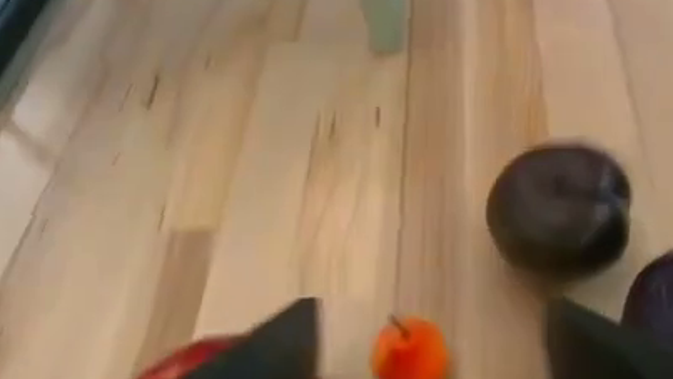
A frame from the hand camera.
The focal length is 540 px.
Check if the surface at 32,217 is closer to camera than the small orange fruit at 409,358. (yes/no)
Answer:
No.
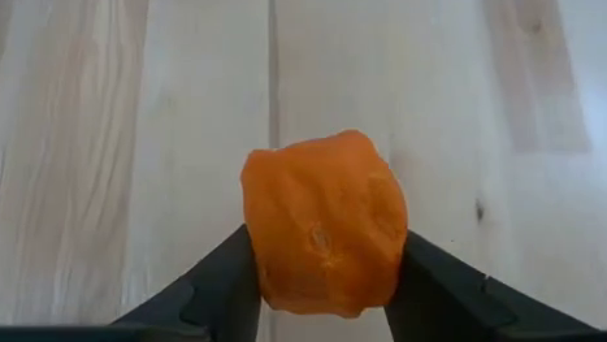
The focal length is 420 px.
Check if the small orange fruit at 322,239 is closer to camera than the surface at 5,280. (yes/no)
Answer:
Yes.
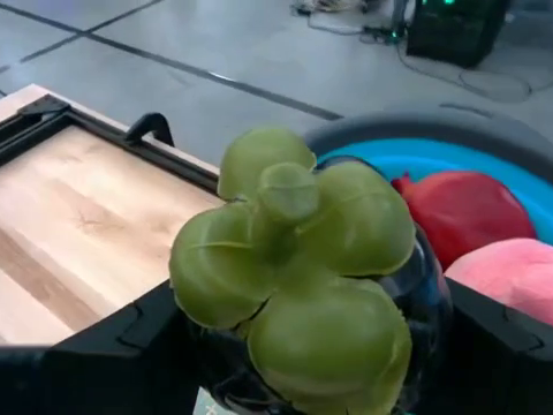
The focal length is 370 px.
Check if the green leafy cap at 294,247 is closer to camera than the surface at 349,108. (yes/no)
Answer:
Yes.
